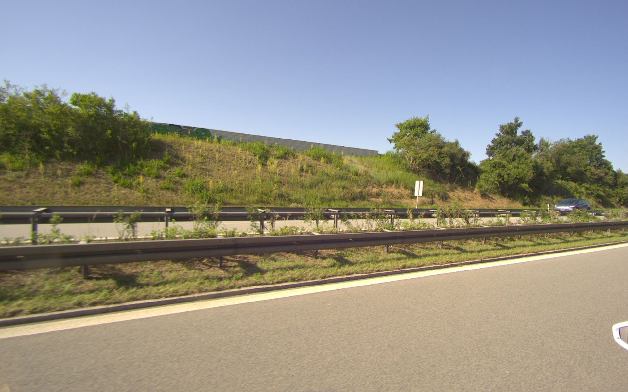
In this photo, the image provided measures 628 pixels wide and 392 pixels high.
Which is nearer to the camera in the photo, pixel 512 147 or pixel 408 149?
pixel 408 149

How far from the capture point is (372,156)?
124ft

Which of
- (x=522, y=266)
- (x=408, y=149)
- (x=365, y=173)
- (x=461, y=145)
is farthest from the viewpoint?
(x=461, y=145)

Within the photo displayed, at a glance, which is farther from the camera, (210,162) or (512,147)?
(512,147)

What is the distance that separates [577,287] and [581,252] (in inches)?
207

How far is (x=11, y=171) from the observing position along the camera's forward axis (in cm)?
1800

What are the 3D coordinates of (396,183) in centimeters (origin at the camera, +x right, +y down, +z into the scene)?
(836, -146, 3350)

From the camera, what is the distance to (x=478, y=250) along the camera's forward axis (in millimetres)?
8726

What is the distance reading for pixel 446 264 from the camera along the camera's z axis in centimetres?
761

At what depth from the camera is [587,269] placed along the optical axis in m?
7.29

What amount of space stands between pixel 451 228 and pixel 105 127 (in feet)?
75.2

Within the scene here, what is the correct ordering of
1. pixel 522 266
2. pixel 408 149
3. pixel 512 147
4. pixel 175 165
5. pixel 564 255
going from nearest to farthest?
1. pixel 522 266
2. pixel 564 255
3. pixel 175 165
4. pixel 408 149
5. pixel 512 147

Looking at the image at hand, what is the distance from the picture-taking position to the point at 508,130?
5858 centimetres

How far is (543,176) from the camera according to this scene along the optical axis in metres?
51.5

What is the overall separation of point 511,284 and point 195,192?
787 inches

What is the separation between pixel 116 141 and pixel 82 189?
5.07m

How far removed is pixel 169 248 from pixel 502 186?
161 feet

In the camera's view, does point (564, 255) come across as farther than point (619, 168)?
No

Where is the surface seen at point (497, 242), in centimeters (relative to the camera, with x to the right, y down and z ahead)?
(560, 132, 992)

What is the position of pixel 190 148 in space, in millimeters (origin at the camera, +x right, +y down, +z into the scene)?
(-10094, -3829, 25838)

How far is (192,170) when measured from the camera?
23.7 m

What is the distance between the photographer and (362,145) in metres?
38.5

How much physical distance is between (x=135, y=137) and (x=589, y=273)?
2562cm
